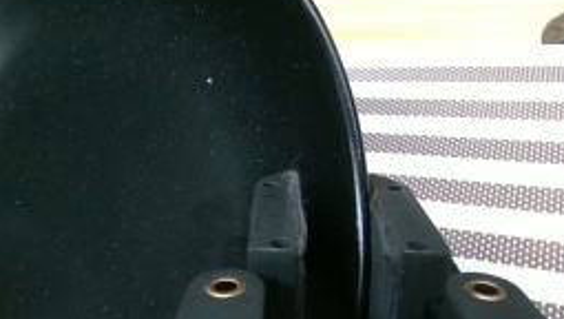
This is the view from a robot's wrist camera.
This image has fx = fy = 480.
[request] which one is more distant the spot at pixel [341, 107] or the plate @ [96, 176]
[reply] The plate @ [96, 176]
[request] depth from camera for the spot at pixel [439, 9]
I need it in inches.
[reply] Roughly 10.3 in
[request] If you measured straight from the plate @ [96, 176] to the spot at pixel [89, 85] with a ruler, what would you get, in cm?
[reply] Roughly 3.4 cm
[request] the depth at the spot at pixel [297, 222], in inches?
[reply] Roughly 3.3 in
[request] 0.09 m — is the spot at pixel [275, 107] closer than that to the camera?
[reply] No
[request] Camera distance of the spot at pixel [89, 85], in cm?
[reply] Roughly 18.0 cm
